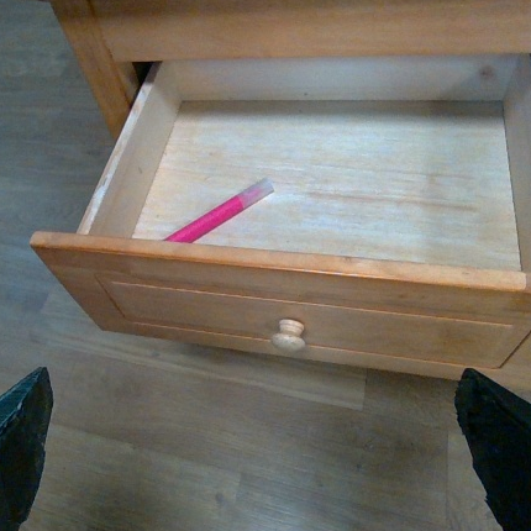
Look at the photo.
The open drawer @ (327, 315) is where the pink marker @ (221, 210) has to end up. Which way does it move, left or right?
right

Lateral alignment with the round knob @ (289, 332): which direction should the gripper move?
right

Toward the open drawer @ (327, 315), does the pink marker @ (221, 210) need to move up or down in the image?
down

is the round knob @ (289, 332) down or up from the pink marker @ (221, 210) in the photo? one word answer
down

